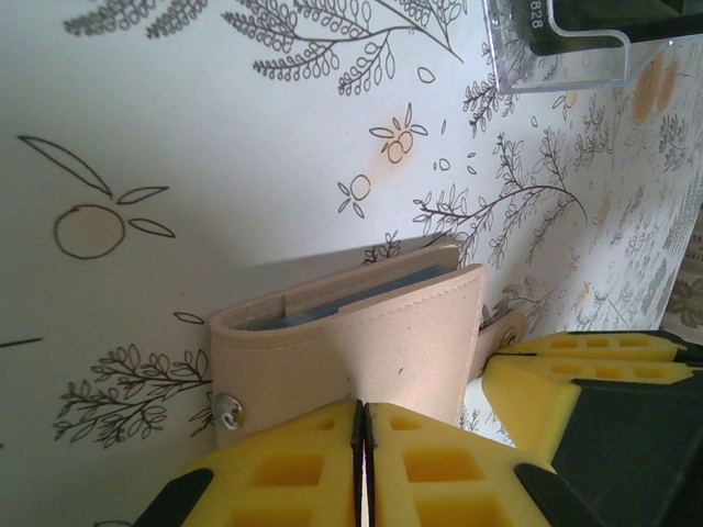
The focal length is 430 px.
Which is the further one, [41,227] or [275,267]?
[275,267]

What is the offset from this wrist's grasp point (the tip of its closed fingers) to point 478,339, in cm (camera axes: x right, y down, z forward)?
(4.3, -0.7, 6.3)

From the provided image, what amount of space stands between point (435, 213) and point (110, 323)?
8.1 centimetres

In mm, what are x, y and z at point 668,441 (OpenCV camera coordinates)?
(89, 50, 120)

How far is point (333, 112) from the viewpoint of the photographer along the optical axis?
3.22 inches

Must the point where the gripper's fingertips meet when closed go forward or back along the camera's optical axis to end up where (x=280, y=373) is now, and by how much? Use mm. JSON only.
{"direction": "back", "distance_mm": 18}

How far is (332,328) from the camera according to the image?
82 millimetres

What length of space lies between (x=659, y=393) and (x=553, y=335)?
0.195 feet

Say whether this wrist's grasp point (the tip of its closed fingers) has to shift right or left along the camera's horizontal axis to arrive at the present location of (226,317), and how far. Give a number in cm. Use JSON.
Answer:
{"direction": "left", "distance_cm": 2.5}

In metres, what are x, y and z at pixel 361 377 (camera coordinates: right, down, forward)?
(0.001, 0.024, 0.092)

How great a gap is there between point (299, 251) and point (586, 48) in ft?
0.294

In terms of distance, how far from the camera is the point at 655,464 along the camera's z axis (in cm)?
12.2

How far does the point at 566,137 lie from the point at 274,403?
0.147 m

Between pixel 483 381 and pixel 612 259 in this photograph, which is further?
pixel 612 259

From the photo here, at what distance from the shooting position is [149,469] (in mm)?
76

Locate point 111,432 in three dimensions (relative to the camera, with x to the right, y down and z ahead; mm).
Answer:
(-40, 27, 69)

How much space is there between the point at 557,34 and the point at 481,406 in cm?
13.9

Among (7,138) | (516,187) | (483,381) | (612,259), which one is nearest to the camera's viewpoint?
(7,138)

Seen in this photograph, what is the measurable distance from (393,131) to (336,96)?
1.9 centimetres

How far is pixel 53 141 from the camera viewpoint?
0.053 metres

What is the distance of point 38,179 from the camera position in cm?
5.3

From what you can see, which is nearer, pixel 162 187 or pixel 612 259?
pixel 162 187

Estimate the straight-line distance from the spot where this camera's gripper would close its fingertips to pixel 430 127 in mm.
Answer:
70

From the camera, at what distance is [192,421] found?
0.080 metres

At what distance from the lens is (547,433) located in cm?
13.4

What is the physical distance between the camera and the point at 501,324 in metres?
0.168

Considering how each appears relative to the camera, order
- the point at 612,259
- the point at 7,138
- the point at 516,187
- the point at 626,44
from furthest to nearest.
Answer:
the point at 612,259
the point at 516,187
the point at 626,44
the point at 7,138
